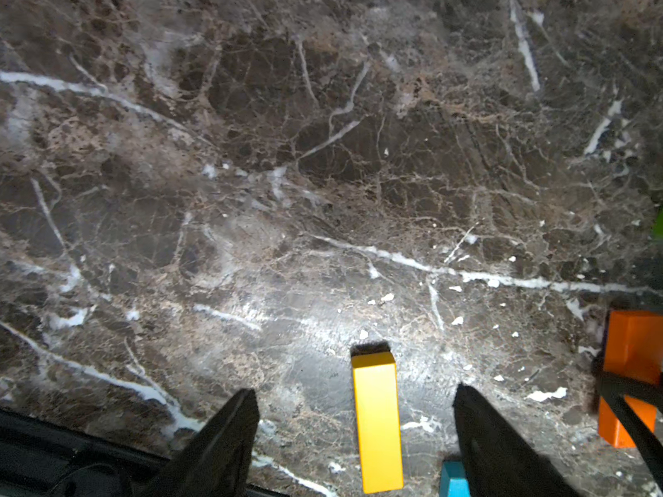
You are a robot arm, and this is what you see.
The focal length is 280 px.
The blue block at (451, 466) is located 17.5cm from the end effector's fingertips.
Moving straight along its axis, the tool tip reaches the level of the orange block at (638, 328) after 8.1cm.
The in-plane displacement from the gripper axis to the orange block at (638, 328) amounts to 19.5cm to the right and 4.7cm down.
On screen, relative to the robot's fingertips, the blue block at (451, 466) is lower.
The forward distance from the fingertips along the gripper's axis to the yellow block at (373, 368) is 6.8cm.
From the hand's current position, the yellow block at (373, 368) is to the right.
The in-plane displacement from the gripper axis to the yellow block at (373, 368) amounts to 1.4cm to the right and 6.6cm down.
